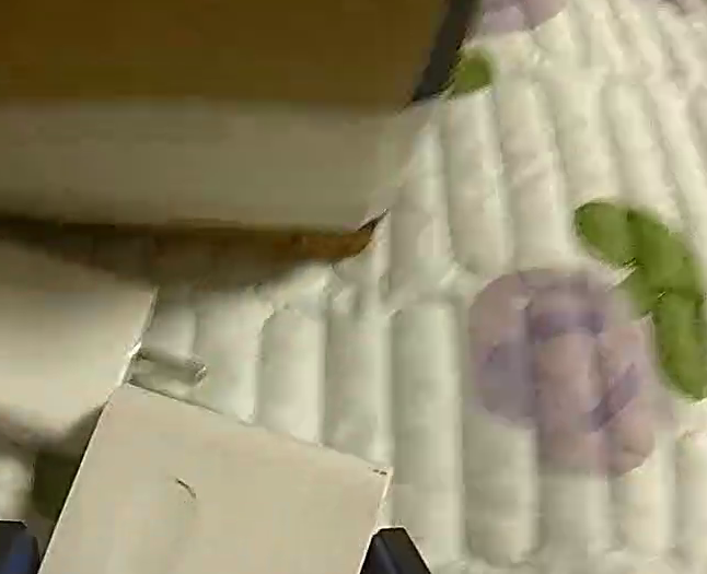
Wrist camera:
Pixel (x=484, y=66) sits 174 millimeters from the camera.
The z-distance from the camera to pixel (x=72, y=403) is 117 millimeters.
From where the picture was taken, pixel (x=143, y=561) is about 90 millimeters away.
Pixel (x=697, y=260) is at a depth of 147 millimeters.
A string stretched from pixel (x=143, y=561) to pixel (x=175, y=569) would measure 5 millimeters.
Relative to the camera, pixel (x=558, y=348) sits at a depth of 137 millimeters.
